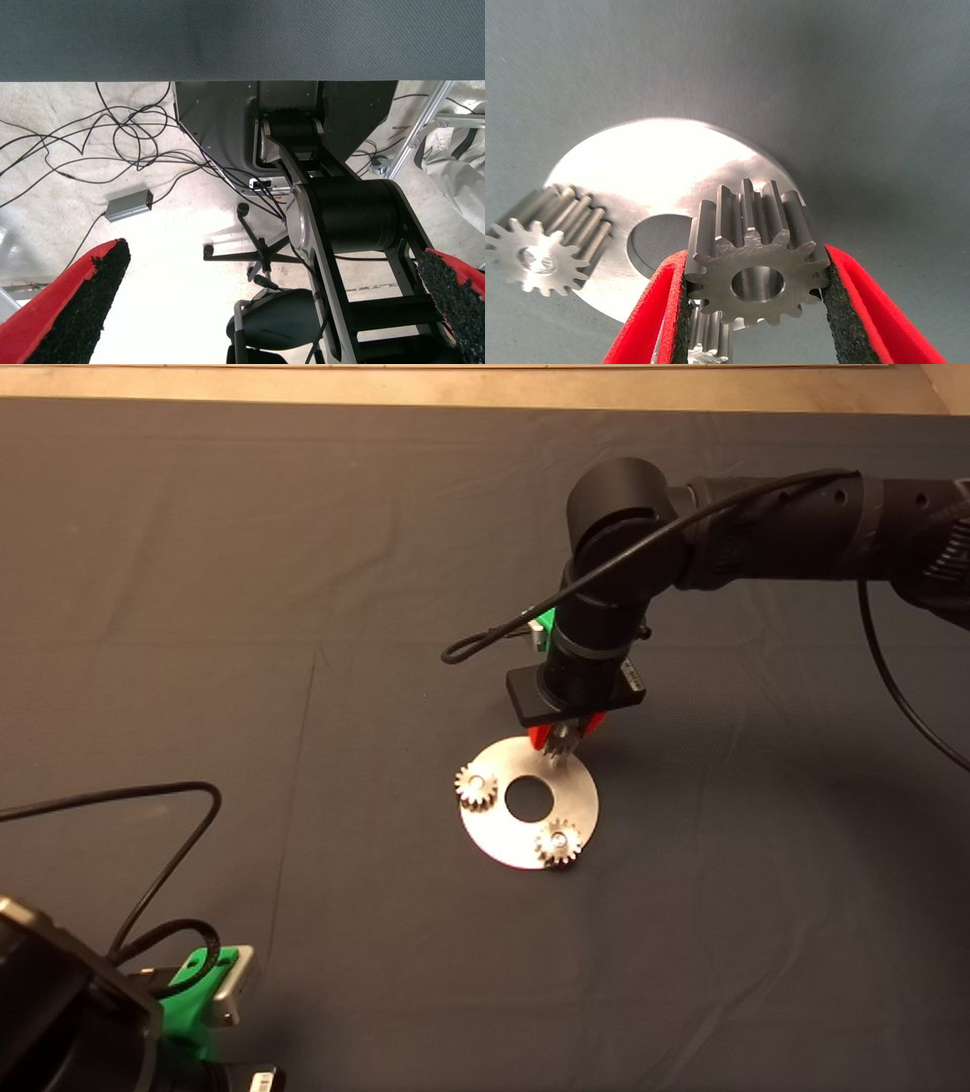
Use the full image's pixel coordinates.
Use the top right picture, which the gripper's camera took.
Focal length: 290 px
<question>farther from camera: the disc located at (663, 171) or pixel (641, 264)?</question>
<answer>pixel (641, 264)</answer>
<question>Tell me how far into the scene pixel (508, 164) sits, measured from the camera. Measure in metres. A rough figure will do.</question>
<answer>0.14 m</answer>
<question>How far is pixel (663, 273) from me, looking through this camera in metres? A rough figure will do.</question>
<answer>0.08 m</answer>
